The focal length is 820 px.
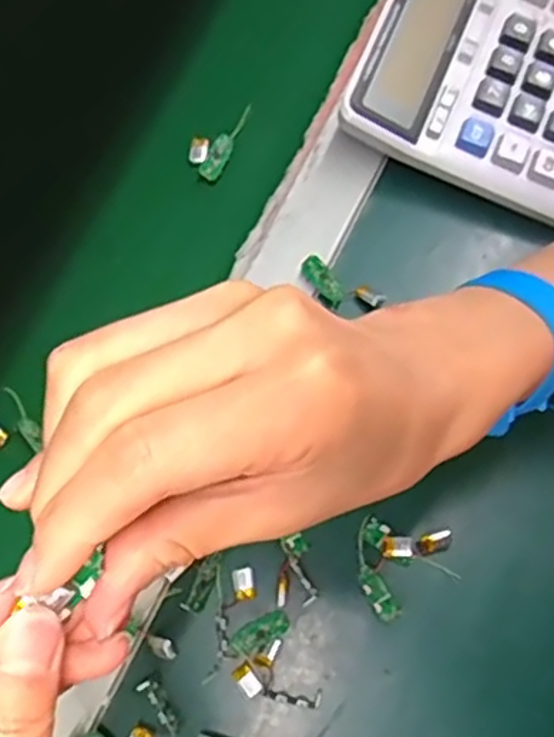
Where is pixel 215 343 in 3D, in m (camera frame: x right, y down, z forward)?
(-0.014, -0.006, 0.194)

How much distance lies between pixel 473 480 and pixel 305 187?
186 millimetres

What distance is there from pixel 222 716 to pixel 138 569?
0.218 m

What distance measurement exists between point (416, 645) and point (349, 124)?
0.269 meters

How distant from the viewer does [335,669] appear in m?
0.393

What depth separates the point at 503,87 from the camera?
0.441 meters

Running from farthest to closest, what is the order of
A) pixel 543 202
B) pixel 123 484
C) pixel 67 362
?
pixel 543 202 > pixel 67 362 > pixel 123 484

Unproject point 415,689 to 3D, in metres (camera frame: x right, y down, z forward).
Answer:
(0.068, 0.157, 0.389)

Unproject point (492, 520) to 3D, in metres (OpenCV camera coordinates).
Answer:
(0.108, 0.077, 0.405)

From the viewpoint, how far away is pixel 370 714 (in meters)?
0.386

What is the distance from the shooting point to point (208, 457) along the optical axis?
18.2 centimetres

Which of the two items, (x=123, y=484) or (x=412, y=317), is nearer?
(x=123, y=484)

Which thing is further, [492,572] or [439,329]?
[492,572]

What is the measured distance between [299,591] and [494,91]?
0.279 meters

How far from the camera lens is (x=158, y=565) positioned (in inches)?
8.01

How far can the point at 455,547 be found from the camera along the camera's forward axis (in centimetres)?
40.4

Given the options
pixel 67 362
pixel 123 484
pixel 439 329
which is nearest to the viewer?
pixel 123 484

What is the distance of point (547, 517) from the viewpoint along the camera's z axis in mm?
403

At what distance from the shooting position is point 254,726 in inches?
15.11

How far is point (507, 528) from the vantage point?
404mm

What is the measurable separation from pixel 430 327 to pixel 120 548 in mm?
117

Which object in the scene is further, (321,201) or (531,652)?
(321,201)

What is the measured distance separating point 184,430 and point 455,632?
0.268m
